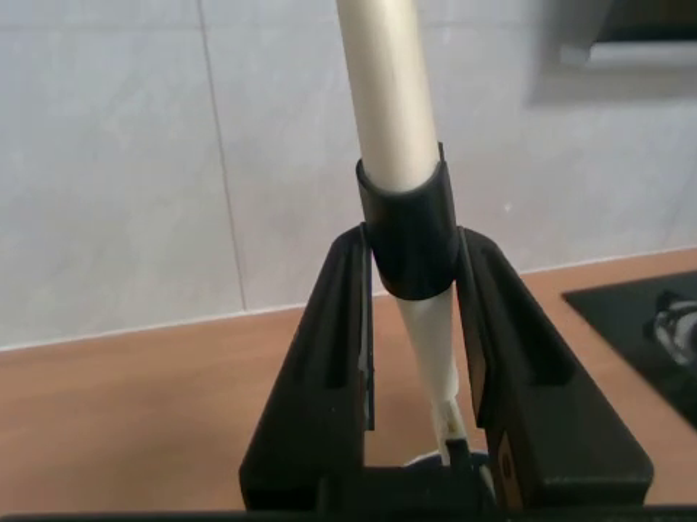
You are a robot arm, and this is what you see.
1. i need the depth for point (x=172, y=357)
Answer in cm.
62.1 cm
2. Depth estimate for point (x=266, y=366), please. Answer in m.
0.612 m
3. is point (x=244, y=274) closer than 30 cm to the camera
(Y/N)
N
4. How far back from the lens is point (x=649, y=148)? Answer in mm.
756 mm
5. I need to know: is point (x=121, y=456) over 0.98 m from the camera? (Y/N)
N
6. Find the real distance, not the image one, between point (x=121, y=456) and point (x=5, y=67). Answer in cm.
42.5 cm
